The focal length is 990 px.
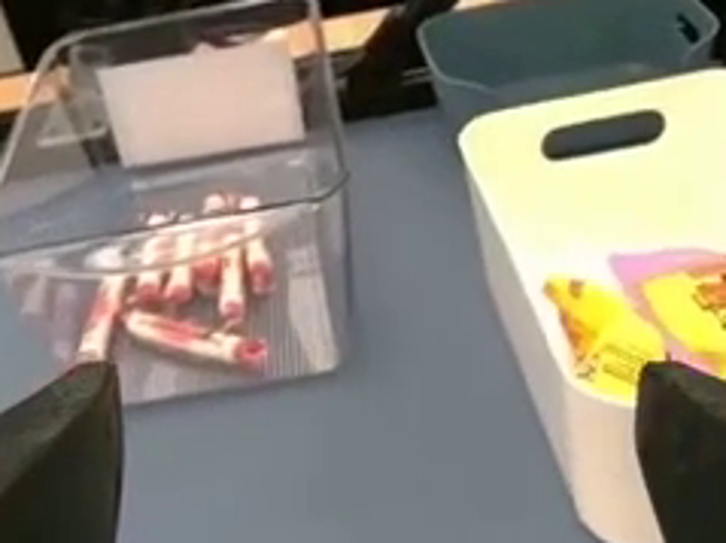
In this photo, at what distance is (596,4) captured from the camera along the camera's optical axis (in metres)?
0.601

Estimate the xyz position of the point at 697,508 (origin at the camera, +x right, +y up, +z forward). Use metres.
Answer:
(0.031, -0.022, 0.096)

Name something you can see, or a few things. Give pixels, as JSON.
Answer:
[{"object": "clear bin", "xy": [195, 122]}]

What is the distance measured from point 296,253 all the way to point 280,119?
21.7 cm

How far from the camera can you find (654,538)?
0.339 metres

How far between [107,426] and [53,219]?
414 mm

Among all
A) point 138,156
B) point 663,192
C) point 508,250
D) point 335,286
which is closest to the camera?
point 508,250

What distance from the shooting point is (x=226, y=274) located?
392 mm

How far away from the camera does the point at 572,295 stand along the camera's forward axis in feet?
1.328

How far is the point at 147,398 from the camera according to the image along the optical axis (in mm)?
444

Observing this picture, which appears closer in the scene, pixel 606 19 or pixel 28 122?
pixel 28 122

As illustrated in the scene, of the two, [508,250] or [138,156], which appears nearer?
[508,250]

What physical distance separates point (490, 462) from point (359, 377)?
77mm

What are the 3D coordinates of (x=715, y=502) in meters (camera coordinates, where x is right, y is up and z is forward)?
(0.032, -0.021, 0.093)

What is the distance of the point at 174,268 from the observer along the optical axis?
0.384 metres

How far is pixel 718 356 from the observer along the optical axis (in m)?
0.389

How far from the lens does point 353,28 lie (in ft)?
2.416

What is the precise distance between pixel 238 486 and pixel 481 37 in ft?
1.067
